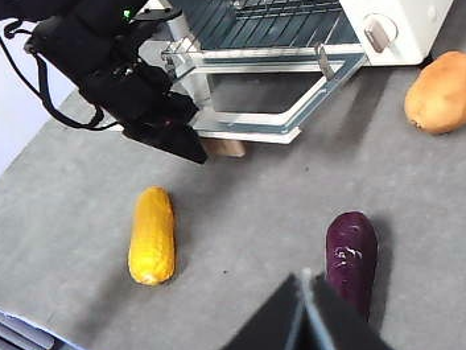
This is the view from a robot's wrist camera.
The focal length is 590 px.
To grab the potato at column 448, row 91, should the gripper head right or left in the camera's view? right
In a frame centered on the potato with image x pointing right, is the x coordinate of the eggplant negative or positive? negative
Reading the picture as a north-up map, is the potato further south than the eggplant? no
